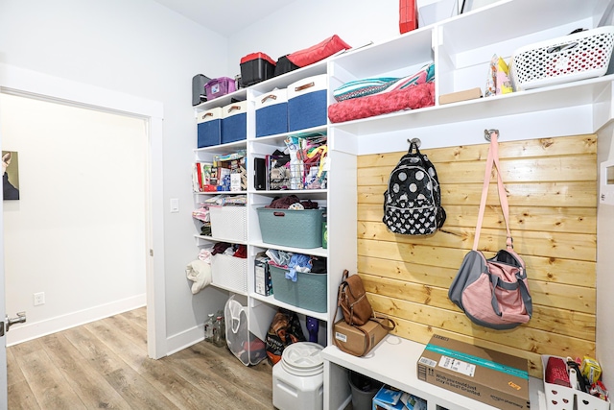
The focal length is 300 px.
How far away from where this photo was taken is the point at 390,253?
1.89 meters

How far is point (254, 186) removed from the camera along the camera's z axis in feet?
7.34

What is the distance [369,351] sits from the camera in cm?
167

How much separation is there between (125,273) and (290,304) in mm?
2505

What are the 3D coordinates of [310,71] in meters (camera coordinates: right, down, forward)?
(0.02, -0.85, 1.92)

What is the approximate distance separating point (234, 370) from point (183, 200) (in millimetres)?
1411

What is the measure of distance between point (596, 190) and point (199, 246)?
8.78 ft

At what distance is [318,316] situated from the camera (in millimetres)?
1853

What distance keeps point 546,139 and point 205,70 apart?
2.60 m

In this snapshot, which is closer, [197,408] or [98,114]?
[197,408]

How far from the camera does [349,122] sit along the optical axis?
66.1 inches

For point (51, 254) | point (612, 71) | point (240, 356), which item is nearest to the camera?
point (612, 71)

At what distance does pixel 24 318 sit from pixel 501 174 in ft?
7.18

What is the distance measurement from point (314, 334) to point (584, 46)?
209 centimetres

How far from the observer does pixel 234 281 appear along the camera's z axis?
236cm

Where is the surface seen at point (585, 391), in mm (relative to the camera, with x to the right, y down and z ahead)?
(1067, 712, 1148)

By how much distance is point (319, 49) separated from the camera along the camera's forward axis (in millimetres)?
1793

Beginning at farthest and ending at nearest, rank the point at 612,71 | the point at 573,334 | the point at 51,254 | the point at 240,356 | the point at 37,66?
the point at 51,254
the point at 240,356
the point at 37,66
the point at 573,334
the point at 612,71

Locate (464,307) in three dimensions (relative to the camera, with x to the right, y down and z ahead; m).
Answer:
(0.73, 0.48, 1.39)

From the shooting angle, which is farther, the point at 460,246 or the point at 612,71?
the point at 460,246

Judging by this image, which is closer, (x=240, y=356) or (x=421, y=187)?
(x=421, y=187)

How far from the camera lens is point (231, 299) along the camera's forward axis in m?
2.45

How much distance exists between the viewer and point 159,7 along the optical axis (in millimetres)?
2381
